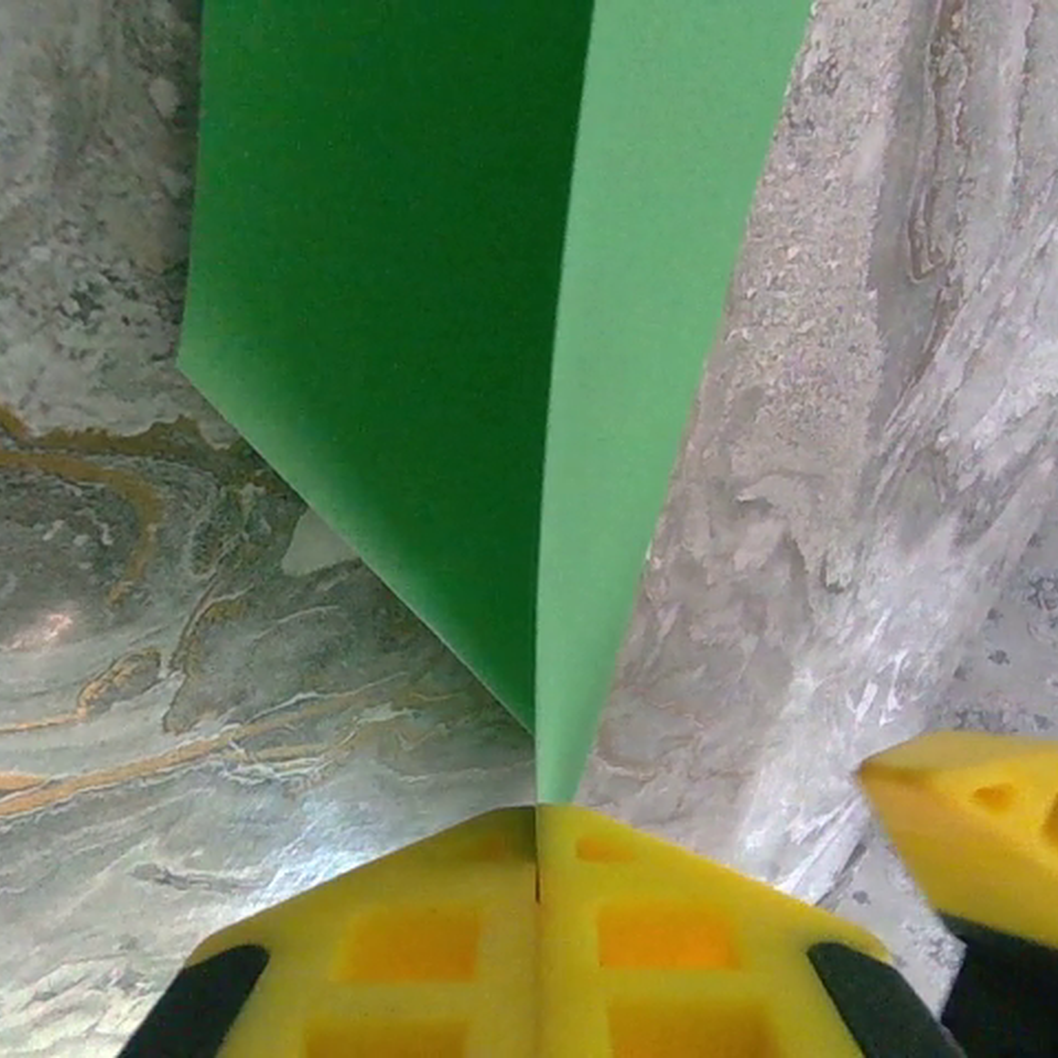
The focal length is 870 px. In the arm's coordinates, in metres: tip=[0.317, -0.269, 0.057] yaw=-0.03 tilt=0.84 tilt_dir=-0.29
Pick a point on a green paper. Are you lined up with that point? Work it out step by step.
Green paper: pixel (472, 208)
Where the gripper would land if it went straight down: (303, 663)
Error right in the image: about 0.007 m
Error up in the image: about 0.064 m
Image right, in the arm's axes = (cos(yaw), sin(yaw)) = (cos(-0.03), sin(-0.03)) = (1.000, -0.030)
Image up, in the arm's axes = (-sin(yaw), cos(yaw)) = (0.030, 1.000)
Move = error right * image right + error up * image up = 0.007 * (1.000, -0.030) + 0.064 * (0.030, 1.000) = (0.009, 0.064) m
Goal = tip + move = (0.317, -0.269) + (0.009, 0.064) = (0.326, -0.205) m
Length of the move = sqrt(0.009^2 + 0.064^2) = 0.065 m
Lined up (within 0.02 m)? 0.065 >= 0.02, so no
